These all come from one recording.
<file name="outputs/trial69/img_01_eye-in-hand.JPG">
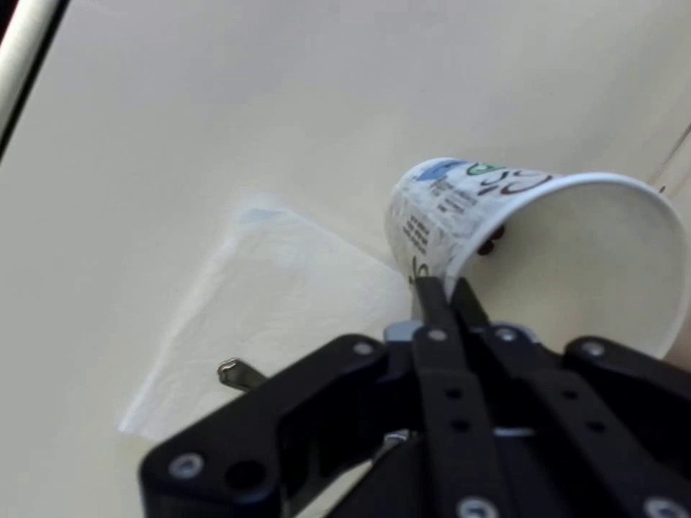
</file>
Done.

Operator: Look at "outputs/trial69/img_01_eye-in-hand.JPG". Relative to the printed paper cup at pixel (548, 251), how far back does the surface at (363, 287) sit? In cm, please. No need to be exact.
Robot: 9 cm
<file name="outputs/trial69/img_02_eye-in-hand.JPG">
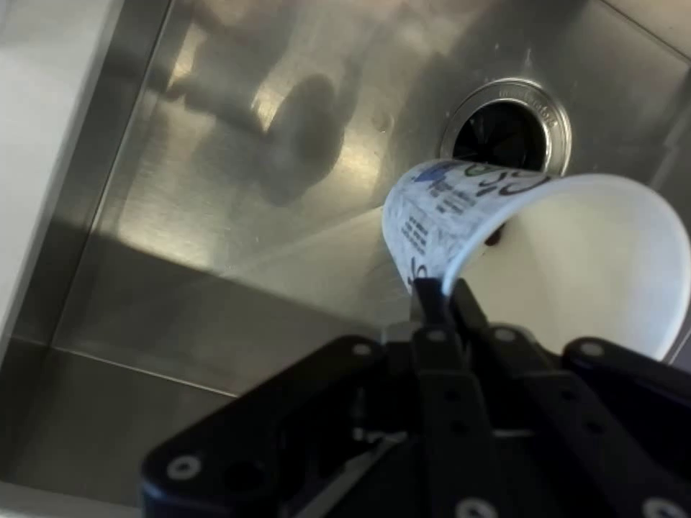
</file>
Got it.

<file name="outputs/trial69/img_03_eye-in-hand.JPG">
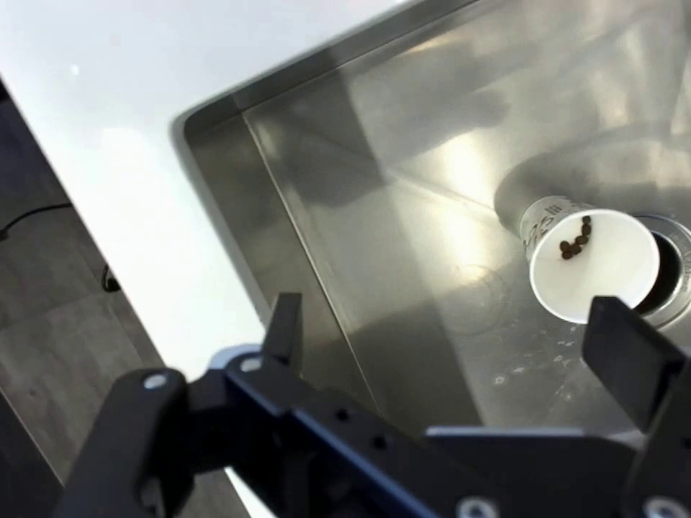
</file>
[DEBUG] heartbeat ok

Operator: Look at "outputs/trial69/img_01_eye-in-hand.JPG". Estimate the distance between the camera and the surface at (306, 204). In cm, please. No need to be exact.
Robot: 31 cm
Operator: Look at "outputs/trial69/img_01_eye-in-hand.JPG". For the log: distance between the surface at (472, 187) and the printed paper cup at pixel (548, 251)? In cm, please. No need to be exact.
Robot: 7 cm
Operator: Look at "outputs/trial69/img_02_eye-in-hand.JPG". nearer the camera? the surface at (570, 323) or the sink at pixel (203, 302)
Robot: the surface at (570, 323)
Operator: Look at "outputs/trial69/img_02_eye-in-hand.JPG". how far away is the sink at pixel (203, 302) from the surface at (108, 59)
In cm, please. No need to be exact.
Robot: 24 cm
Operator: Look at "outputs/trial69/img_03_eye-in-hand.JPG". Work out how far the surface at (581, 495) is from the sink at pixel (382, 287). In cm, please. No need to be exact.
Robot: 45 cm
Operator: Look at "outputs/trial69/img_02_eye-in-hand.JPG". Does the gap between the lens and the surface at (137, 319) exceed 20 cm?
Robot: yes
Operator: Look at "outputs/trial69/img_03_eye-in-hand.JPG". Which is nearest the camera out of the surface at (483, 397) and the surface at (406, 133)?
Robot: the surface at (406, 133)
